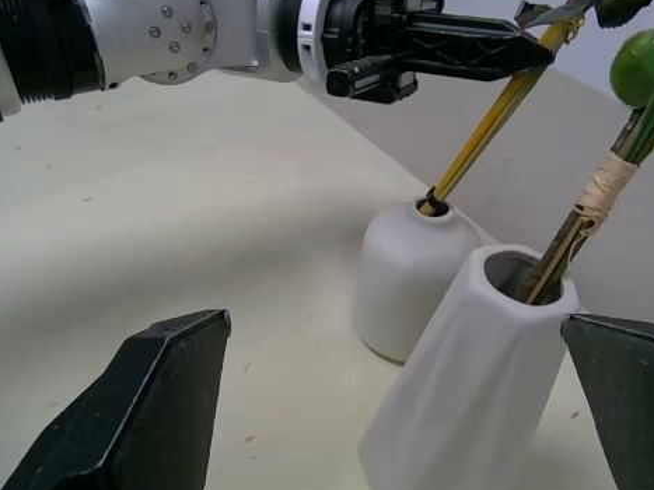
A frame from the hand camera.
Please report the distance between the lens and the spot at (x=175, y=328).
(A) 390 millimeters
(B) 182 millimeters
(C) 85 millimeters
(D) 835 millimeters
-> C
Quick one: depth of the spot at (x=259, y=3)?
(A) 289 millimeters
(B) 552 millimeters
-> A
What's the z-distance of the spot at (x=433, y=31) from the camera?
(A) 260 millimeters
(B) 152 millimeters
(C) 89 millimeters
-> A
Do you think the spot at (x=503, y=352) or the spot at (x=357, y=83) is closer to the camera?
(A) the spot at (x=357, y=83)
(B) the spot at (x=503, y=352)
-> B
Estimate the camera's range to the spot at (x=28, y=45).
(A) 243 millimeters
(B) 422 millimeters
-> A
